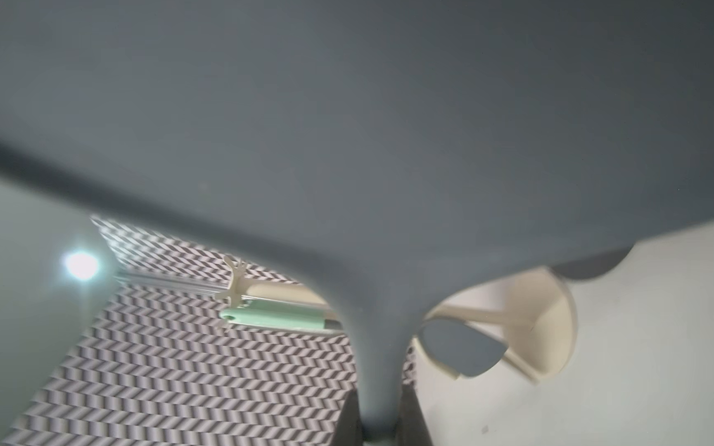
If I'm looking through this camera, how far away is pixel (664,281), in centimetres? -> 23.4 centimetres.
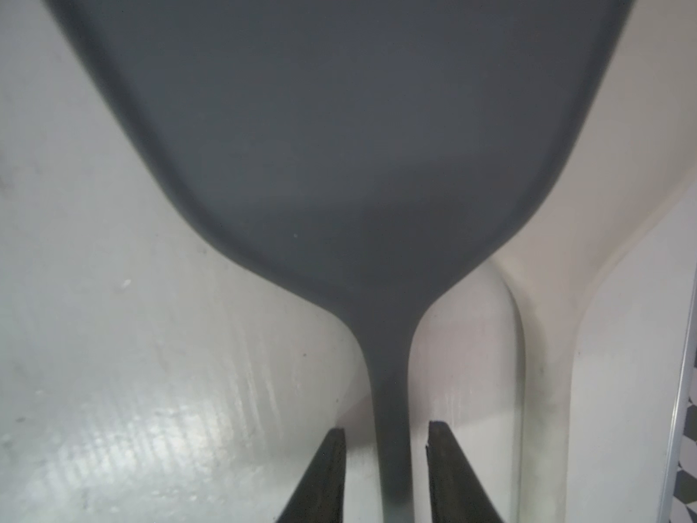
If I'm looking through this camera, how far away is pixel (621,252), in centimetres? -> 10.0 centimetres.
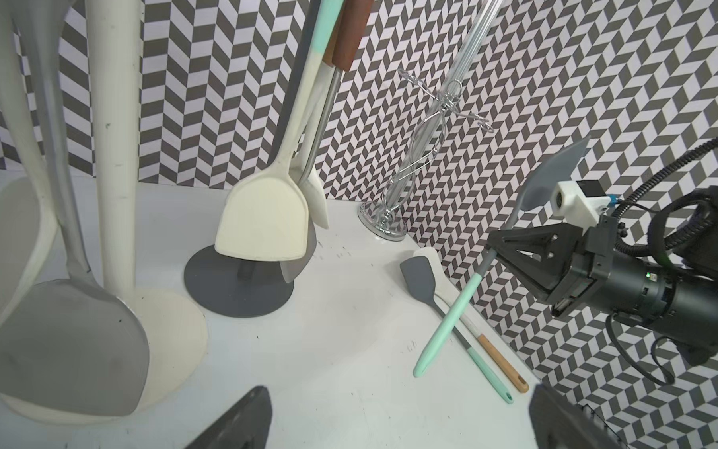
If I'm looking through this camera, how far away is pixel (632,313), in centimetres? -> 20.8 centimetres.
